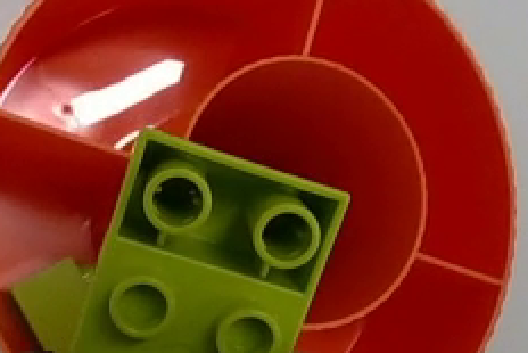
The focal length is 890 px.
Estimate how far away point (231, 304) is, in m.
0.138
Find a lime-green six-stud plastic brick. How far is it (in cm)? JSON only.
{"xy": [199, 310], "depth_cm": 13.9}
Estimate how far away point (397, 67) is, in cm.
26.3
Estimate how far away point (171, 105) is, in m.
0.303
